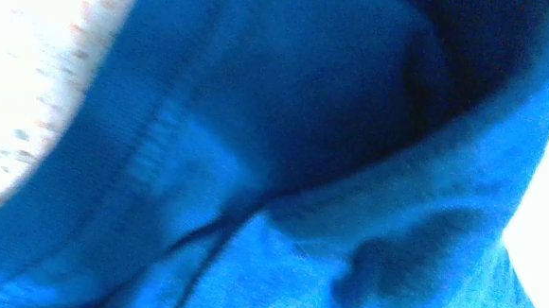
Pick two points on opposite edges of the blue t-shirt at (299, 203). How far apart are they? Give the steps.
Actual span ≈ 14.1 cm
Edge pixels: (7, 203), (518, 203)
Span in pixels = 518 - 7 = 511 px
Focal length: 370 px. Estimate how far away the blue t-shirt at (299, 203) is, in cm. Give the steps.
Distance = focal length * actual span / span in pixels = 370 * 14.1 / 511 = 10.2 cm
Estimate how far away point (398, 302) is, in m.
0.116
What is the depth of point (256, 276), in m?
0.112
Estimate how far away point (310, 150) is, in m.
0.105
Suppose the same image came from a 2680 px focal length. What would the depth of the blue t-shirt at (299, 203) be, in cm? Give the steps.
Distance = focal length * actual span / span in pixels = 2680 * 14.1 / 511 = 73.9 cm
